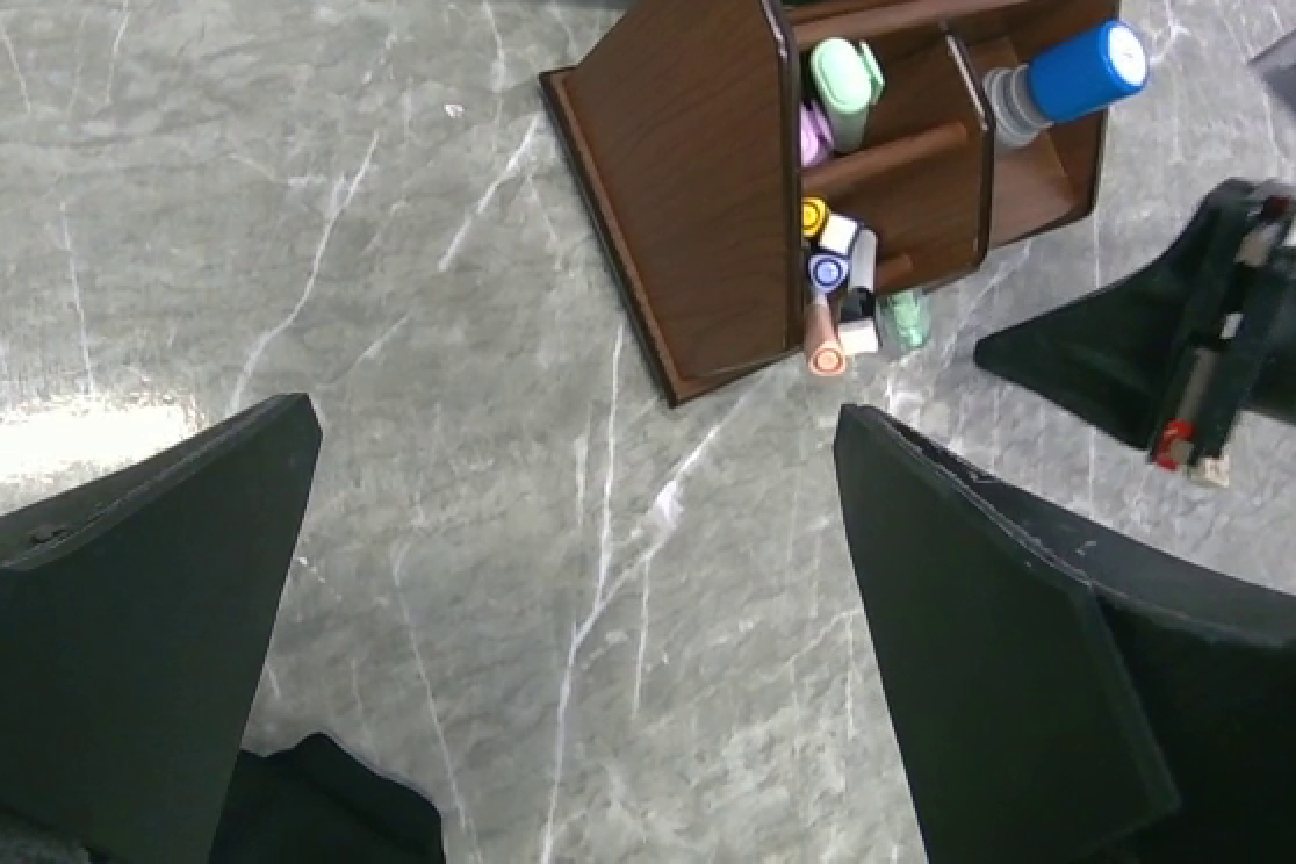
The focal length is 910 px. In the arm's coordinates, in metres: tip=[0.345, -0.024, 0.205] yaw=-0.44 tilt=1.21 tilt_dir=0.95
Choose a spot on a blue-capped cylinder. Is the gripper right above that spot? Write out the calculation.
Blue-capped cylinder: at (1078, 70)
Spot straight below the gripper: (352, 499)
Error right in the picture ≈ 0.213 m
Error up in the picture ≈ 0.151 m
Picture right, in the arm's axes = (cos(yaw), sin(yaw)) = (cos(-0.44), sin(-0.44)) = (0.905, -0.426)
Picture up, in the arm's axes = (-sin(yaw), cos(yaw)) = (0.426, 0.905)
Move = error right × picture right + error up × picture up = 0.213 × (0.905, -0.426) + 0.151 × (0.426, 0.905) = (0.257, 0.046) m
New position = tip + move = (0.345, -0.024) + (0.257, 0.046) = (0.602, 0.022) m
Length of the move = √(0.257² + 0.046²) = 0.261 m
Lined up (within 0.02 m)? 0.261 ≥ 0.02, so no
